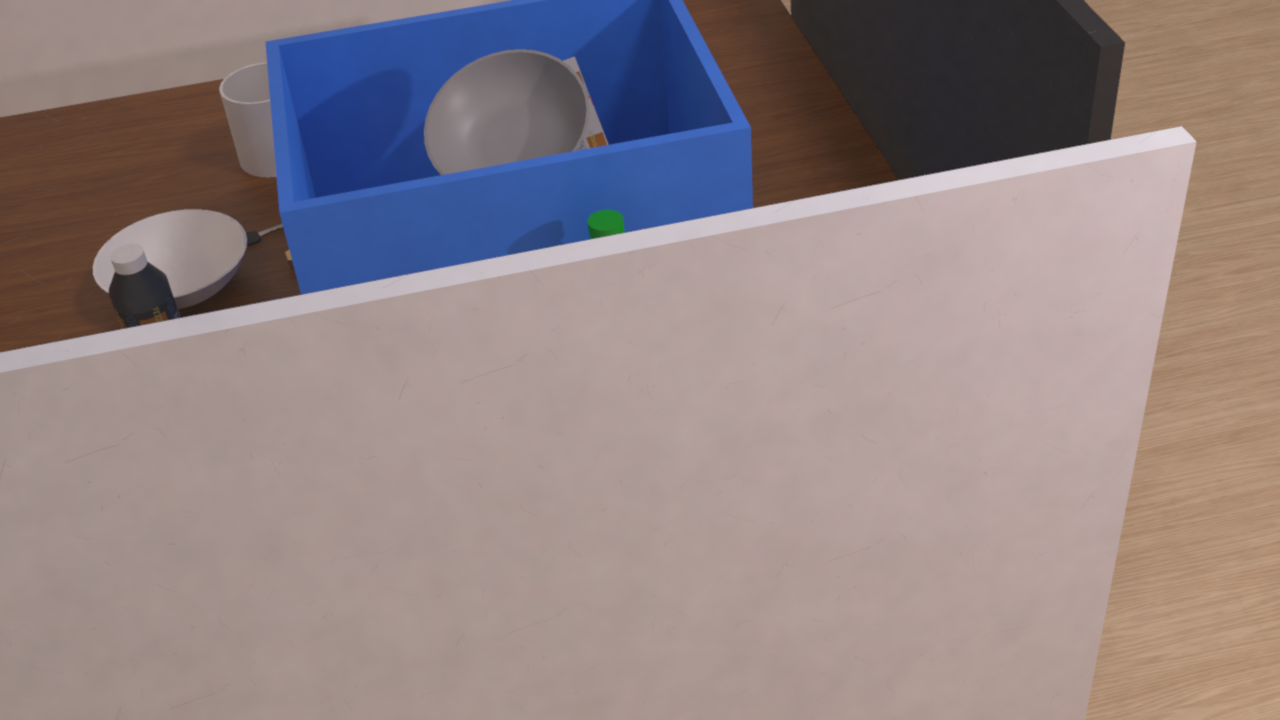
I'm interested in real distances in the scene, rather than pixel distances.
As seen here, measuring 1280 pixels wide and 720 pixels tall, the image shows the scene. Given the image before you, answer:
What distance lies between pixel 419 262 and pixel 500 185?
0.10m

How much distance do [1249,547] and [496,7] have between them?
1273 mm

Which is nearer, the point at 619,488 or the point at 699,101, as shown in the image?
the point at 619,488

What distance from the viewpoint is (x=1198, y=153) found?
2816 mm

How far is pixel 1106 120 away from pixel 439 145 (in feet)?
1.90

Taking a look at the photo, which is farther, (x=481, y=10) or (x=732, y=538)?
(x=481, y=10)

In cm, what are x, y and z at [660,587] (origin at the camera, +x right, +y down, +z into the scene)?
(1.6, 17.5, 119.8)

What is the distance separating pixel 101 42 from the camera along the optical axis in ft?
6.27

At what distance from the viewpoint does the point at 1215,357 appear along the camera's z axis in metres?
2.40

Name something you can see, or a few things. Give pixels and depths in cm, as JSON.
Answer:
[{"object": "bowl", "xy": [506, 112], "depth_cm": 143.9}]

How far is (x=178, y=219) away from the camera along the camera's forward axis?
160.8 cm

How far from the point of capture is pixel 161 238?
1.61 metres

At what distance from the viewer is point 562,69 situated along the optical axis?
1412 mm

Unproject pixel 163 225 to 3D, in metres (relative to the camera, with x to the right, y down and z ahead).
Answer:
(-0.492, -0.139, 1.606)

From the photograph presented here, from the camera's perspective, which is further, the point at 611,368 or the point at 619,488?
the point at 619,488

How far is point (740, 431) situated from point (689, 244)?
175 mm

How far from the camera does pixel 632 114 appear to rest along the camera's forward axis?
5.340 ft

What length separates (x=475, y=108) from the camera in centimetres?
144.0
